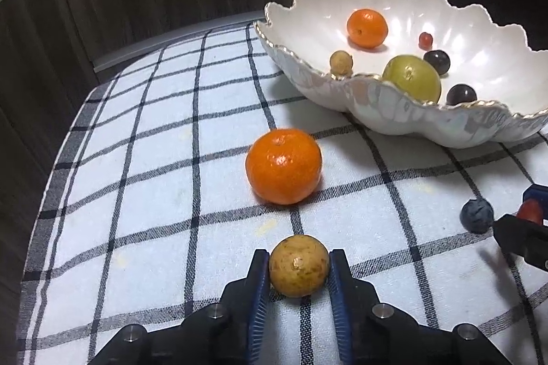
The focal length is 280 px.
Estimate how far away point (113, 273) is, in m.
0.139
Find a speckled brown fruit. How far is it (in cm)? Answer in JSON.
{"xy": [300, 260], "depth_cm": 10.7}
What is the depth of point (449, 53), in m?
0.278
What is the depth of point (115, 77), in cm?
30.8
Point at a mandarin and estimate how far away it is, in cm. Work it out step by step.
Position in the image: (285, 160)
Endpoints: (245, 166), (321, 166)
Apparent size = 321 - 245 = 76 px
Physical size ≈ 4.2 cm
Distance from the camera = focal length × physical size / apparent size = 280 × 4.2 / 76 = 15.5 cm
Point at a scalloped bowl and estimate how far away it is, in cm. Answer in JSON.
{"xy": [518, 92], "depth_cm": 20.4}
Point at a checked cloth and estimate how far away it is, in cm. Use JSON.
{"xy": [152, 217], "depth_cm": 16.5}
